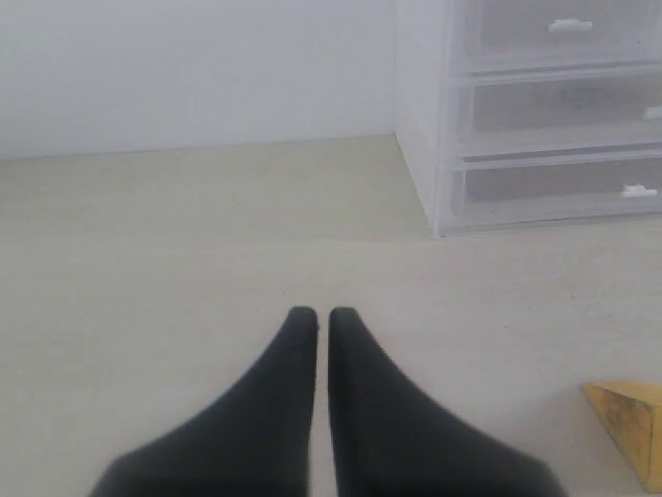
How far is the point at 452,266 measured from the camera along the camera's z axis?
44.7cm

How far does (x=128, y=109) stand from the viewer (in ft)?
2.138

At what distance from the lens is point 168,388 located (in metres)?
0.353

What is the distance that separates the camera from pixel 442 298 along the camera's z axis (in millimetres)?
413

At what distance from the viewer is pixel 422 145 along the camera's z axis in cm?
50.8

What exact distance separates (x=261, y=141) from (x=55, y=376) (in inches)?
15.69

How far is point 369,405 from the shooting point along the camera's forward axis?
75mm

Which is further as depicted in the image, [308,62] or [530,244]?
[308,62]

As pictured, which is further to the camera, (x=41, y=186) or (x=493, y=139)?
(x=41, y=186)

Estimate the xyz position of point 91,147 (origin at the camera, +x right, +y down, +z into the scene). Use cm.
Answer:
(-31.5, -10.3, 68.0)

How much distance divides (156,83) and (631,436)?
0.594m

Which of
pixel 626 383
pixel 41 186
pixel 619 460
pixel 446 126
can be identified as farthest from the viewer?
pixel 41 186

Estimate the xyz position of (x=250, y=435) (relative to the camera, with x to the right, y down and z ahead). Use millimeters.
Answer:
(-10, 26, 64)

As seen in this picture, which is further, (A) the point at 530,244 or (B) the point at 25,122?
(B) the point at 25,122

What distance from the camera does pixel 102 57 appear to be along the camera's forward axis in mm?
615

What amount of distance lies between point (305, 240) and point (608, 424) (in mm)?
285

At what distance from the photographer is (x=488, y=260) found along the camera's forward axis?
45.1 centimetres

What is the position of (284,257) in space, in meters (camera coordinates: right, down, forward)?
(-0.041, 0.029, 0.471)

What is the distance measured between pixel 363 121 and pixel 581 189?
0.292 meters

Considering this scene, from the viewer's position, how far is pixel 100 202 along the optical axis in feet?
1.909

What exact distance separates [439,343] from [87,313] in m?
0.285

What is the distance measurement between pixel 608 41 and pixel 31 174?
655 millimetres

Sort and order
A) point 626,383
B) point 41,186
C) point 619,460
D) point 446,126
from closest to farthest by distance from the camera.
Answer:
point 619,460, point 626,383, point 446,126, point 41,186
